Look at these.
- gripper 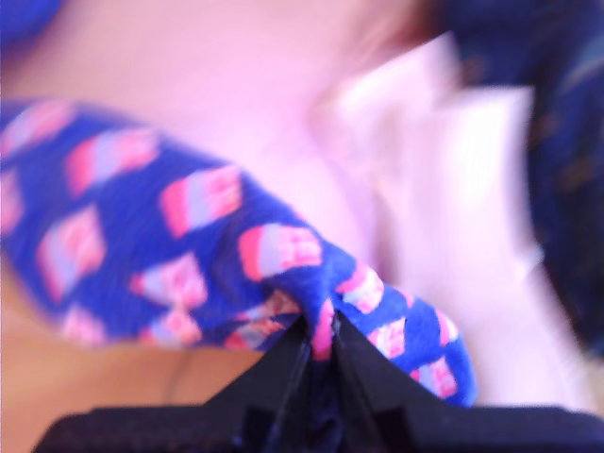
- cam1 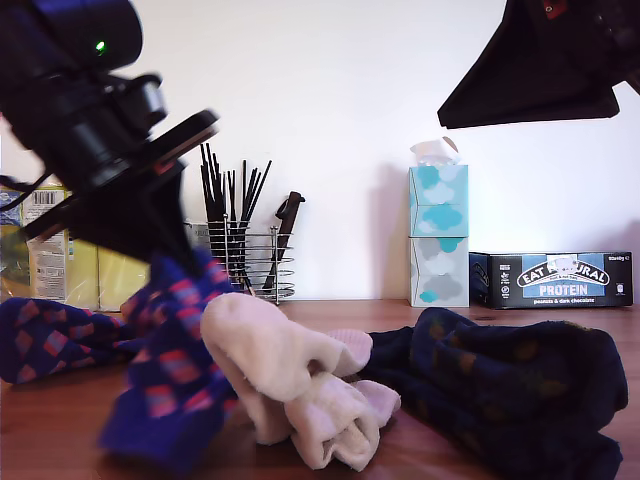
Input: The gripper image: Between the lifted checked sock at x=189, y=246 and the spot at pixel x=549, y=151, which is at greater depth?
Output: The spot at pixel x=549, y=151 sits farther back.
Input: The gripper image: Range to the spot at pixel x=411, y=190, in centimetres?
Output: Its depth is about 24.4cm.
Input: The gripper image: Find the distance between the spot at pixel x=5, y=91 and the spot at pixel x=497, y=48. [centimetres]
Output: The distance is about 24.6cm.
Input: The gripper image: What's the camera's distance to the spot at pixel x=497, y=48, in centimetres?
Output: It's 24.3cm away.
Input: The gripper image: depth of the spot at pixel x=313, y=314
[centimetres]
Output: 10.7cm.
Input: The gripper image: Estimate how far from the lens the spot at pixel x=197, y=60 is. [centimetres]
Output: Maybe 20.6cm.
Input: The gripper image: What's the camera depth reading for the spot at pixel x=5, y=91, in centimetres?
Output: Depth: 17.6cm.
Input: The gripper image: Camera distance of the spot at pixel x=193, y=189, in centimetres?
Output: Approximately 15.2cm.
